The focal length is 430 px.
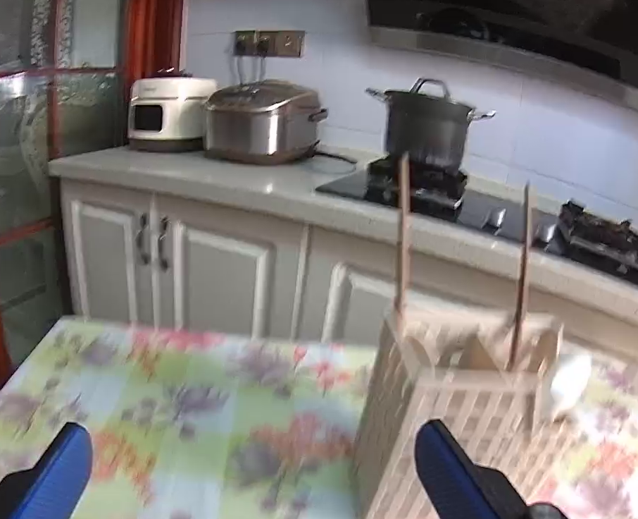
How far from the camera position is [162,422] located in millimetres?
349

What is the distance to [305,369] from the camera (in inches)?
18.05

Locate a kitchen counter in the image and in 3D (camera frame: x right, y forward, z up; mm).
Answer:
[228,178], at (-188, 900, 173)

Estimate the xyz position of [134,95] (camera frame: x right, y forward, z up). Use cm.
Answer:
(-51.8, 113.2, 49.6)

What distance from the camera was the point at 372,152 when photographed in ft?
4.300

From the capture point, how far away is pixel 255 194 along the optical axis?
0.818 meters

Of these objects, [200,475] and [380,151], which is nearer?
[200,475]

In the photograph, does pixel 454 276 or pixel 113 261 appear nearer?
pixel 454 276

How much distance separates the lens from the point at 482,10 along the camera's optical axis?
0.920 m

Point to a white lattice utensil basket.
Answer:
(439, 411)

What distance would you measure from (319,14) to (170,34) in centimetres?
56.3

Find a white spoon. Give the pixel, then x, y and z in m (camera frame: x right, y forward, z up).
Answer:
(570,386), at (0.189, 0.273, -0.085)

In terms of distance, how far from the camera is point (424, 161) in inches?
35.69

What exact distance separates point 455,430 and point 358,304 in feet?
1.932

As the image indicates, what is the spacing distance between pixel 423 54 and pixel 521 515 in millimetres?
1297

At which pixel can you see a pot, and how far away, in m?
[429,122], 0.876 m

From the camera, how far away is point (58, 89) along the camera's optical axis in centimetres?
115.0

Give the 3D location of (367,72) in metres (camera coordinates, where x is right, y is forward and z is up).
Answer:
(0.160, 1.237, 0.569)

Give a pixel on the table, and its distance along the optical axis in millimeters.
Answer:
(151, 481), 285 millimeters

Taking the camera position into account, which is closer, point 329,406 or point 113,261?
point 329,406

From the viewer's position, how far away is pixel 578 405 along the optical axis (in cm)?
45.9

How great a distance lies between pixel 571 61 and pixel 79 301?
1569mm
